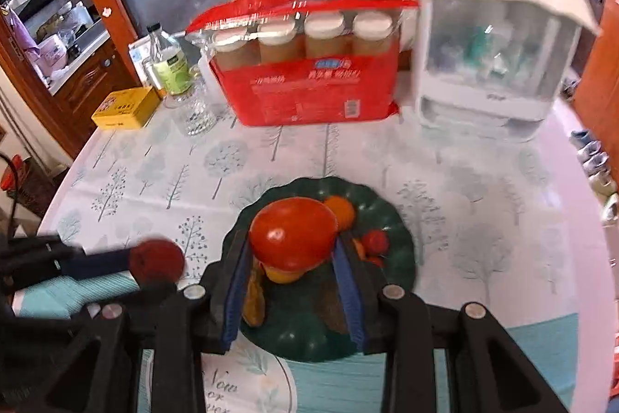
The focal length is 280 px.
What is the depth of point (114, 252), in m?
0.135
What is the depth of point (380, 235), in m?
0.311
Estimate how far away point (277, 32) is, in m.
0.350
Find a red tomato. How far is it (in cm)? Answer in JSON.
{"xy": [294, 234], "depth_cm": 10.5}
